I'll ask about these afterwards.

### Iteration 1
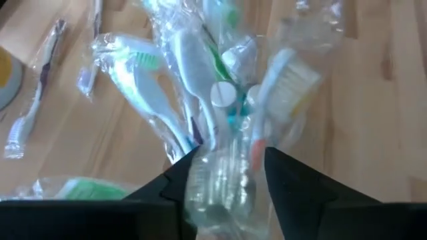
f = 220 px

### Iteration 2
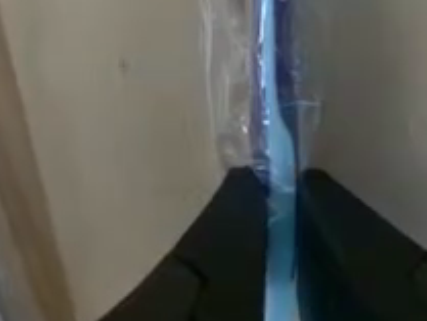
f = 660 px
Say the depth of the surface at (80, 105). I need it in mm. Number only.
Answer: 111
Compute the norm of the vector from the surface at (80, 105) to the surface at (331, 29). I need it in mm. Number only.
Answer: 43
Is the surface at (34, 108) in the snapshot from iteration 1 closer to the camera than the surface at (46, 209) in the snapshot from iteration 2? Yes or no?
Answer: No
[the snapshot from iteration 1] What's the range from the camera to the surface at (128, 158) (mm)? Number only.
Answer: 250
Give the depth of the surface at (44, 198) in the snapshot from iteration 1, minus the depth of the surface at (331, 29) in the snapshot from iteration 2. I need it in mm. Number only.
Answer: 131
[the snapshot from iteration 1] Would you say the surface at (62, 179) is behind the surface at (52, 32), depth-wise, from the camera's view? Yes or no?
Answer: No
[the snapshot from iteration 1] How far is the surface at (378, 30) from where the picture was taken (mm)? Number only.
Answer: 327
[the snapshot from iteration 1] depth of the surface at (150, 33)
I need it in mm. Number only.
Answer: 319
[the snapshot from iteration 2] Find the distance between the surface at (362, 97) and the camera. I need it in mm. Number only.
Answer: 101
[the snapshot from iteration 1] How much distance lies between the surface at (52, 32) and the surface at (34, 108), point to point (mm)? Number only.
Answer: 125
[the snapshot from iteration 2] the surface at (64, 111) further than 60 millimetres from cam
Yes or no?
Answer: Yes
